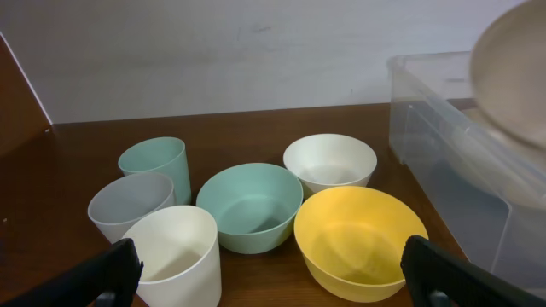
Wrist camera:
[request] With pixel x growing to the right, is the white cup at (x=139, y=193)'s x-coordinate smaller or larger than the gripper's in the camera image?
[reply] smaller
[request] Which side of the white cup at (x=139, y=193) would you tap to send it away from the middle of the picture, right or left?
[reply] right
